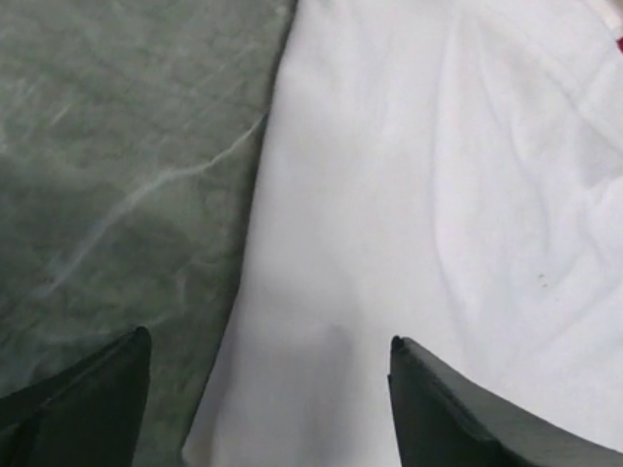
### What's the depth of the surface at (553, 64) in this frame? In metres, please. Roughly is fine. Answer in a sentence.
That's 0.23 m.

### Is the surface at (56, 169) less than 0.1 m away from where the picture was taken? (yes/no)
No

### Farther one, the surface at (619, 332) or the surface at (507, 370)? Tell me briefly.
Probably the surface at (619, 332).

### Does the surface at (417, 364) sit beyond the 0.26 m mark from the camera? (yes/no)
No

